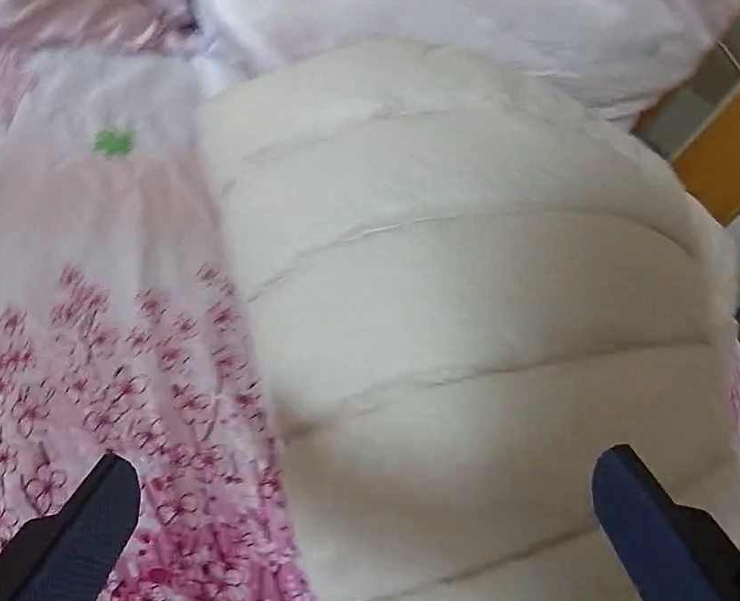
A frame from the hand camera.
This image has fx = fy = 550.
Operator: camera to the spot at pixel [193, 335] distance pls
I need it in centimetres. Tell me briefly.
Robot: 23.3 cm or so.
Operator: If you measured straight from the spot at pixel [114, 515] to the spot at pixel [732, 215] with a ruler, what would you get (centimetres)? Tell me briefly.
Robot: My estimate is 189.4 cm.
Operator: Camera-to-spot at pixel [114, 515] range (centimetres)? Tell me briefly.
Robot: 8.7 cm.
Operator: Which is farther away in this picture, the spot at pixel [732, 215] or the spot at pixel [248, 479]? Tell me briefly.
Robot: The spot at pixel [732, 215], I'd say.
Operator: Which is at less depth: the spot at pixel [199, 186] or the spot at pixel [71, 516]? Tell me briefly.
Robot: I'd say the spot at pixel [71, 516].
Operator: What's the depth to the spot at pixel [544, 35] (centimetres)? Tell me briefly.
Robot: I'd estimate 40.0 cm.
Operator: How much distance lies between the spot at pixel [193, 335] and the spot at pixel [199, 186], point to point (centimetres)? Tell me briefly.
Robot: It comes to 9.6 cm.
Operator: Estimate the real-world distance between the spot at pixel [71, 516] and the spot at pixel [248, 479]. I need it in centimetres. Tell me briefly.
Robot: Estimated: 13.2 cm.
